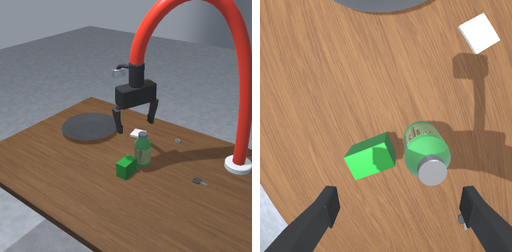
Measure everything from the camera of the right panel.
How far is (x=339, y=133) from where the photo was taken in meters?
0.317

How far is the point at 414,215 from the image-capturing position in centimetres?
34.7

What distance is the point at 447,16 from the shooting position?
0.852 ft

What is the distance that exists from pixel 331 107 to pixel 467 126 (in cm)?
22.3

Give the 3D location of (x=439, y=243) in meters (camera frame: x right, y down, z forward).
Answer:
(0.114, 0.260, 0.364)

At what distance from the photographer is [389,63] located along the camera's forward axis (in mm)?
285

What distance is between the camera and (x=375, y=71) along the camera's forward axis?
0.289 meters

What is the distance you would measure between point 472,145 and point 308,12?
1.175 ft

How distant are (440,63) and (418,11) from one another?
3.51 inches

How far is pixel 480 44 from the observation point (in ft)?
0.847

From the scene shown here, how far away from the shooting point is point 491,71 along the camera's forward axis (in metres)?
0.274

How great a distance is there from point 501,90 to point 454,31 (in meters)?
0.124

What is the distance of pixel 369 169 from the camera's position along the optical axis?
0.270m

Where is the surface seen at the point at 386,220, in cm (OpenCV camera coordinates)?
(0.0, 18.7, 35.4)

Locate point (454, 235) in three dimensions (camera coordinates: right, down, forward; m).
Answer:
(0.145, 0.238, 0.356)

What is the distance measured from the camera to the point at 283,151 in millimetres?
334
